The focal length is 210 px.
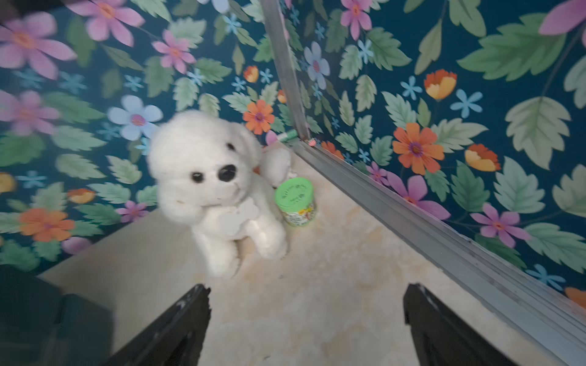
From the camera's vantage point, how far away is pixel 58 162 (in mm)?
399

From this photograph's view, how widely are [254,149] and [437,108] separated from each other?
25.8 cm

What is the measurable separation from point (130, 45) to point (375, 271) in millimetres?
547

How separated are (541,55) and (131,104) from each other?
1.986 feet

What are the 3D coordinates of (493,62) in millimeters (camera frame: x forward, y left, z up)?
(215, -202, 114)

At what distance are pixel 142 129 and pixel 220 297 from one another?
368 millimetres

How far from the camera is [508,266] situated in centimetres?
25.3

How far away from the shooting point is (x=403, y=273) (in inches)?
10.59

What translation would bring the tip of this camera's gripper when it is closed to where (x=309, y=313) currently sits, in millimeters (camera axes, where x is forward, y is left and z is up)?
(165, -10, -109)

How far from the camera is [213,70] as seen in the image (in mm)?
456

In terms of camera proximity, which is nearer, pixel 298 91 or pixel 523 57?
pixel 523 57

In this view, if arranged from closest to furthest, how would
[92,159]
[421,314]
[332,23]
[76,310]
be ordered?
[421,314] → [76,310] → [332,23] → [92,159]

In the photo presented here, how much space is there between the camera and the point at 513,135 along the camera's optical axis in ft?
0.749

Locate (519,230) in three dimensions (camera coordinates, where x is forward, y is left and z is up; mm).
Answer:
(265, -283, -63)

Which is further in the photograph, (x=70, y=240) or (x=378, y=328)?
(x=70, y=240)

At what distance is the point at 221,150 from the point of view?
0.753 feet

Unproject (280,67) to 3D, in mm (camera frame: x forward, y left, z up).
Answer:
(510, 49, 259)

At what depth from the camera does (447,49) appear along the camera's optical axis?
0.802 feet

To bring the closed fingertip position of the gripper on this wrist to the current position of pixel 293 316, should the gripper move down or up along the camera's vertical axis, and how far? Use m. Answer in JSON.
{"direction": "down", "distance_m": 0.114}

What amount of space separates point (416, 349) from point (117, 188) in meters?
0.602

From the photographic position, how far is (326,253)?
31.4 centimetres

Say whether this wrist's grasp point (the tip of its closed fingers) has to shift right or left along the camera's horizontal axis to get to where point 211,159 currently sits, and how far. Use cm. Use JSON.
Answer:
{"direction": "left", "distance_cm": 9.8}

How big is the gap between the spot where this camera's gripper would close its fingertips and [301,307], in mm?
202

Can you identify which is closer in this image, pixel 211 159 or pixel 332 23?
pixel 211 159

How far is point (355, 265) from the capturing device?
29.1 cm

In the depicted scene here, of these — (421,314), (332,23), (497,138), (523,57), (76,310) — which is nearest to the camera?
(421,314)

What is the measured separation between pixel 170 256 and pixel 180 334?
1.235 ft
